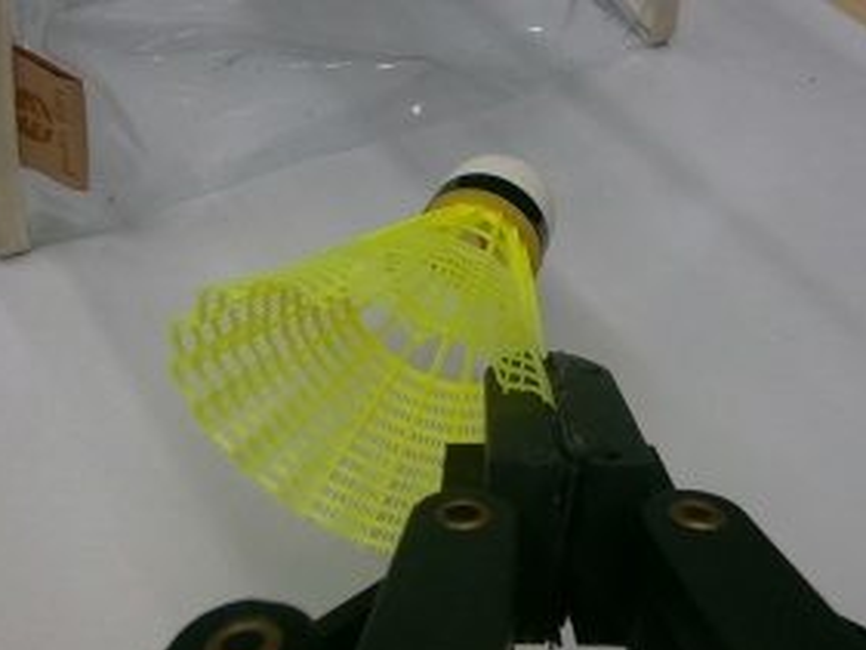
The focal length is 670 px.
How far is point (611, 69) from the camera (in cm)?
25.2
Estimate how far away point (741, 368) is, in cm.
18.6
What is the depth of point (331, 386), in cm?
10.7
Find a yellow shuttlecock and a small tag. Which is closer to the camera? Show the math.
Yellow shuttlecock: pixel (340, 349), depth ≈ 10.9 cm
Small tag: pixel (47, 87), depth ≈ 15.8 cm
Compare the depths: 10.9 < 15.8
Closer: yellow shuttlecock
